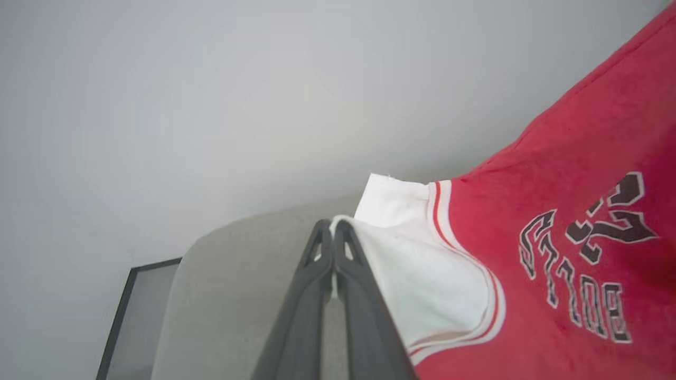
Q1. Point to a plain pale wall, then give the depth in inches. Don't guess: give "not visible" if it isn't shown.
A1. column 212, row 105, 16.6 in

